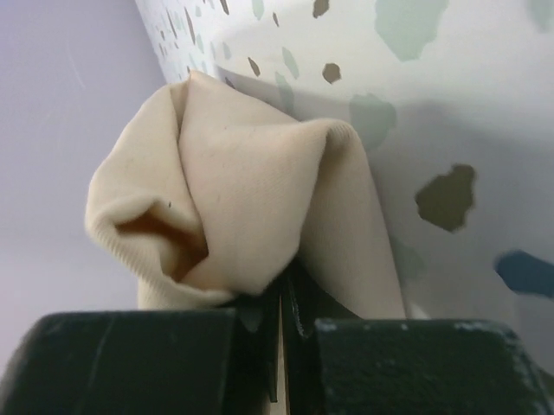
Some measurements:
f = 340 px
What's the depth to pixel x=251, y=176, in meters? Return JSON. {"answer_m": 0.097}
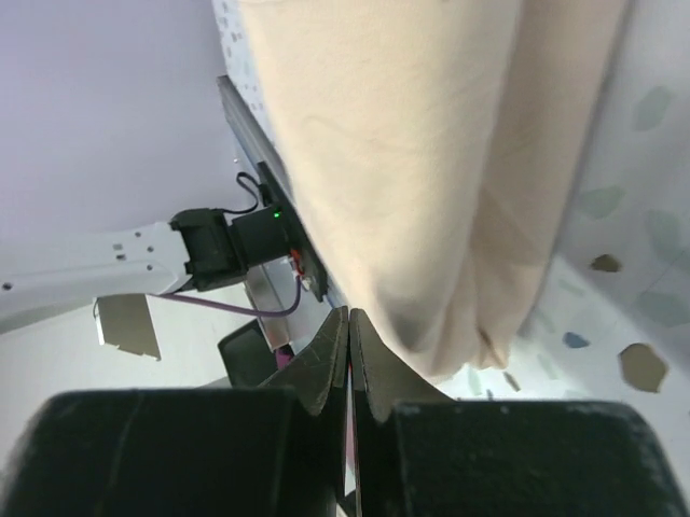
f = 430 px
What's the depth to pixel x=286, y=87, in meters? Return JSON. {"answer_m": 0.147}
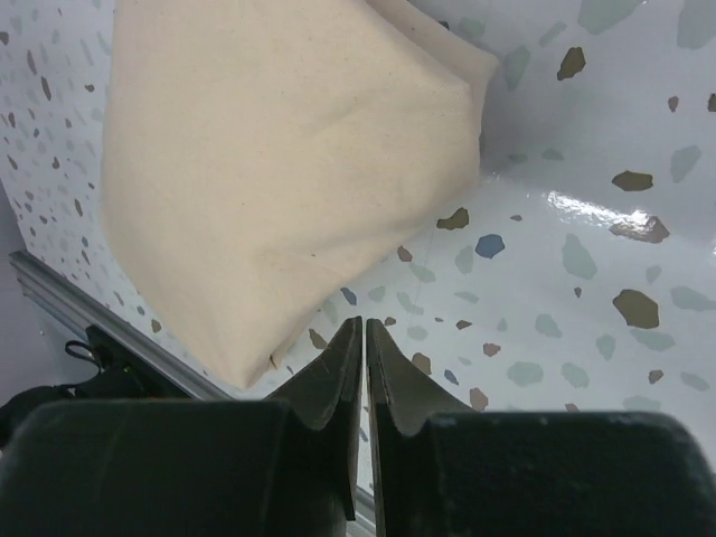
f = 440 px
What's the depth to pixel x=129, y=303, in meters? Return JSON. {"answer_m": 0.493}
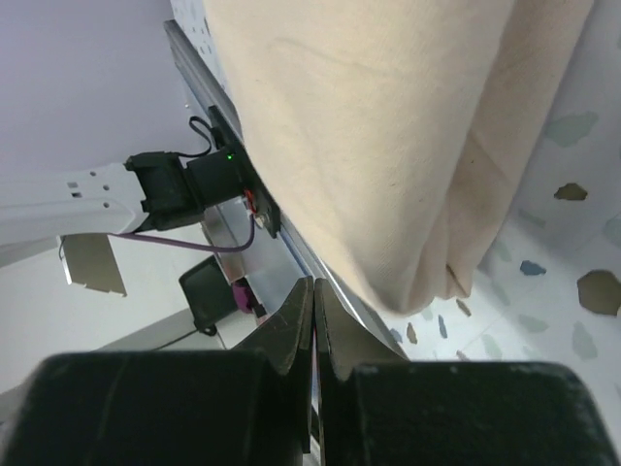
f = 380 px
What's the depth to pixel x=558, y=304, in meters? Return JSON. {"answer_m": 0.139}
